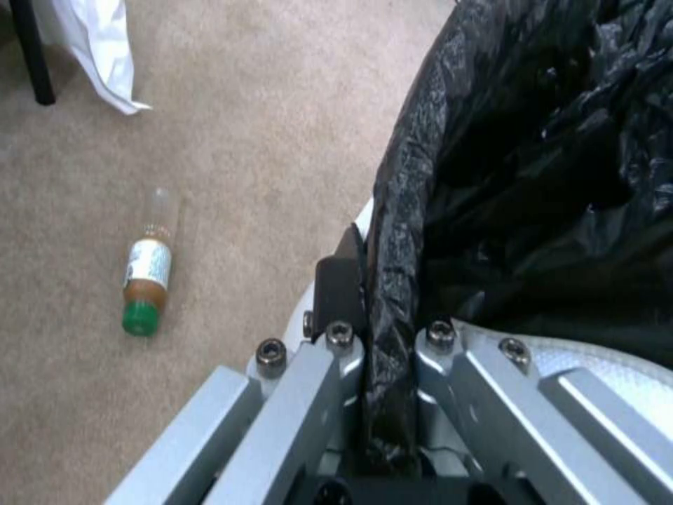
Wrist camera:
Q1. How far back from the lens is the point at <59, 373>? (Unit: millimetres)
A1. About 395 millimetres.

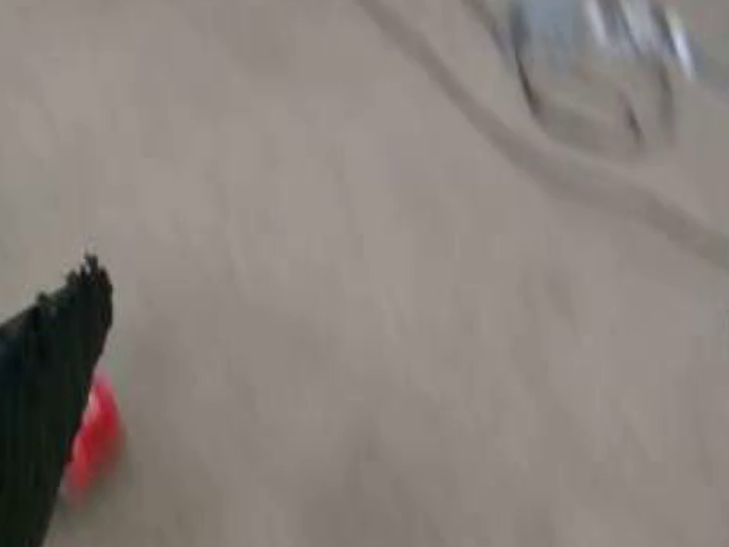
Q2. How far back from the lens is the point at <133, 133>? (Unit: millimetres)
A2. About 970 millimetres.

